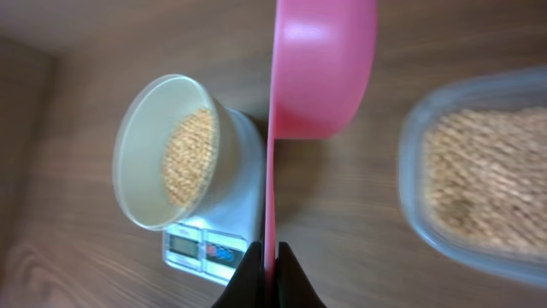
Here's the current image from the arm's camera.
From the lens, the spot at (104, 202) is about 538mm away.
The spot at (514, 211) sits 183mm from the camera.
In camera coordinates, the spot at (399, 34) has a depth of 282mm.
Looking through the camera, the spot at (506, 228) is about 181mm away.
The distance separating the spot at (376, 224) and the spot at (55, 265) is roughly 693mm.
